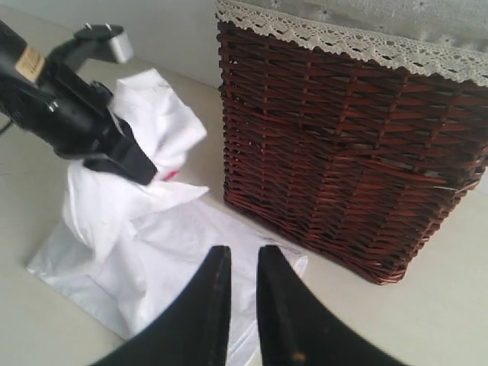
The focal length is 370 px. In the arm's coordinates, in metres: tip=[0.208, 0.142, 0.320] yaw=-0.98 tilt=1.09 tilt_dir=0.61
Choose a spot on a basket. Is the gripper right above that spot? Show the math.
Basket: at (353, 155)
Going straight down, the gripper lands: below the picture
Gap right in the picture ≈ 0.109 m
Gap up in the picture ≈ 0.209 m
Picture right, in the arm's axes = (cos(yaw), sin(yaw)) = (cos(-0.98), sin(-0.98)) = (0.557, -0.830)
Picture up, in the arm's axes = (-sin(yaw), cos(yaw)) = (0.830, 0.557)
Move = gap right · picture right + gap up · picture up = 0.109 · (0.557, -0.830) + 0.209 · (0.830, 0.557) = (0.234, 0.026) m
Target = tip + move = (0.208, 0.142) + (0.234, 0.026) = (0.442, 0.168) m
Distance to move = √(0.234² + 0.026²) = 0.235 m
Lined up (within 0.02 m)? 0.235 ≥ 0.02, so no
